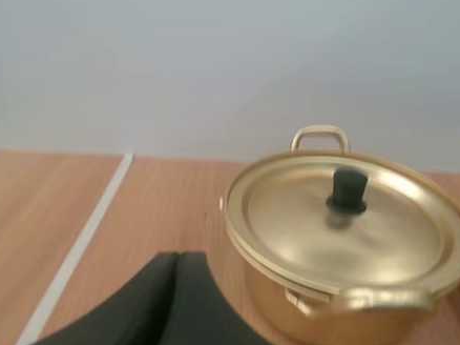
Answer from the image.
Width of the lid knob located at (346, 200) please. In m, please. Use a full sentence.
A gripper closing on the lid knob located at (346, 200) needs an opening of about 0.020 m.
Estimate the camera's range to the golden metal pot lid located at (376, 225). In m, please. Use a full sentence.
From where the picture was taken, the golden metal pot lid located at (376, 225) is about 0.281 m away.
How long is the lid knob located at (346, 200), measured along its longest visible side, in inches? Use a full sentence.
Along its longest axis, the lid knob located at (346, 200) measures 1.3 in.
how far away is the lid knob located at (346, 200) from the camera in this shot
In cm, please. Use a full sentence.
The estimated depth of the lid knob located at (346, 200) from the camera is 27.9 cm.
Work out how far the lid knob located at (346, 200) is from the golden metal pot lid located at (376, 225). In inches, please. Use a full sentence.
The estimated distance from the golden metal pot lid located at (376, 225) to the lid knob located at (346, 200) is 1.1 in.
